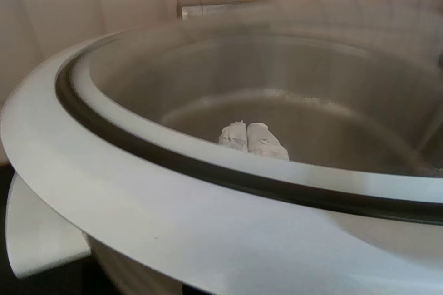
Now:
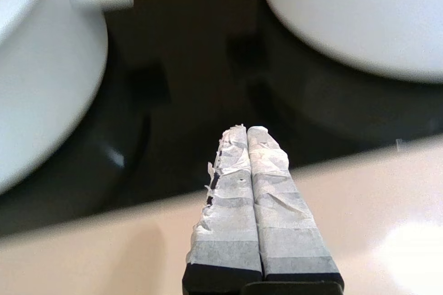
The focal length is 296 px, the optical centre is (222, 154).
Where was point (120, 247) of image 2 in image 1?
out of view
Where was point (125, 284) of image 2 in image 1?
out of view
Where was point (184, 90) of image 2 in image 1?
out of view
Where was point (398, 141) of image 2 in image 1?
out of view
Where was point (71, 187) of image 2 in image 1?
out of view
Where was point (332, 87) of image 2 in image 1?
out of view
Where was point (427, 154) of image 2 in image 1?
out of view
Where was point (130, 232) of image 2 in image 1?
out of view
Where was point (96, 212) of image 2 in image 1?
out of view
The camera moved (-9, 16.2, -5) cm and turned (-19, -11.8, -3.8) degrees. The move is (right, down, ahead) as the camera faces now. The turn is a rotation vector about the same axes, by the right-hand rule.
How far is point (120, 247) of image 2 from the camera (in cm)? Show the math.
Match in image 1: out of view, so can't triangulate
Depth by eye ≈ 22.6 cm
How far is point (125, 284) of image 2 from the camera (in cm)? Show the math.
Match in image 1: out of view, so can't triangulate
Depth by eye ≈ 21.4 cm
